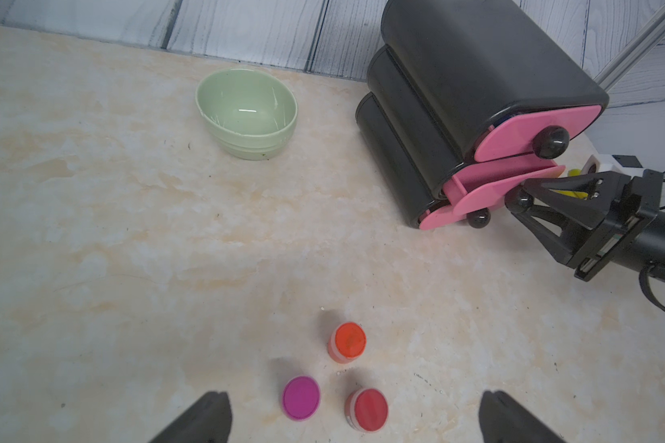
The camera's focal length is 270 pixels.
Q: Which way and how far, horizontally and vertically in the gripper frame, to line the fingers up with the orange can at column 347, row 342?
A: 0.2 cm right; 10.2 cm down
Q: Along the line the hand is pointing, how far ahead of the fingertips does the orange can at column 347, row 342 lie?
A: 12.2 cm
